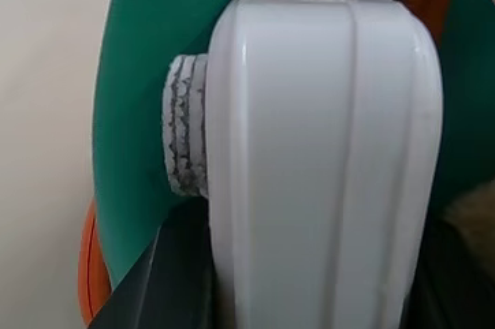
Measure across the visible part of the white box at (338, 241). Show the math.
Real span: about 2.6 cm
Endpoints: (212, 241), (420, 241)
Span in pixels = 420 - 212 = 208 px
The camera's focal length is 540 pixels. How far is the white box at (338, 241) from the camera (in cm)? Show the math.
Distance = focal length * real span / span in pixels = 540 * 2.6 / 208 = 6.8 cm
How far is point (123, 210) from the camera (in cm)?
9.1
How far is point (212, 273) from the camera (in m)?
0.068
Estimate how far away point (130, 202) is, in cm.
9.0
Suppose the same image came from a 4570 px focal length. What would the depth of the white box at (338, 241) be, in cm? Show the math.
Distance = focal length * real span / span in pixels = 4570 * 2.6 / 208 = 57.1 cm
